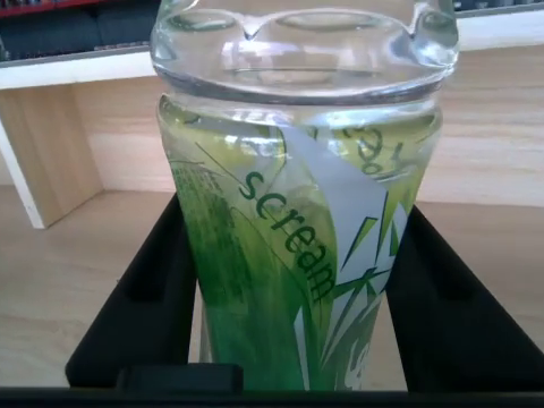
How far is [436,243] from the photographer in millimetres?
93

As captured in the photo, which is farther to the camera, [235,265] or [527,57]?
[527,57]

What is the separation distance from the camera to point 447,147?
1.109 ft

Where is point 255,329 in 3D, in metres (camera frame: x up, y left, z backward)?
(-0.031, 0.004, -0.090)

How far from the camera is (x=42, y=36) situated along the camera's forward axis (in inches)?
83.40

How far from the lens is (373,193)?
0.257 ft

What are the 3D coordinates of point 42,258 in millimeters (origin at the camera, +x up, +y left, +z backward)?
(-57, 240, -374)

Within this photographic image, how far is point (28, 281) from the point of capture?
340 mm

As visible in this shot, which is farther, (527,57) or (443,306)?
(527,57)

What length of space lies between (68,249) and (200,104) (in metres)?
0.376

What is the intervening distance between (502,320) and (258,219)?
52 millimetres

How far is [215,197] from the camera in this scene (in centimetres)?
8.1

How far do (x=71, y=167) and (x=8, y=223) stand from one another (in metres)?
0.114

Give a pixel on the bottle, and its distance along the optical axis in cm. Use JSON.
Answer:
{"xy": [296, 215], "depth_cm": 7.7}

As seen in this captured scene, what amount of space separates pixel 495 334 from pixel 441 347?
10mm

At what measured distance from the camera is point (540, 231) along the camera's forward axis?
32.8 centimetres

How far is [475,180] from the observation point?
346mm

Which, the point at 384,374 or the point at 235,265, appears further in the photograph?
the point at 384,374
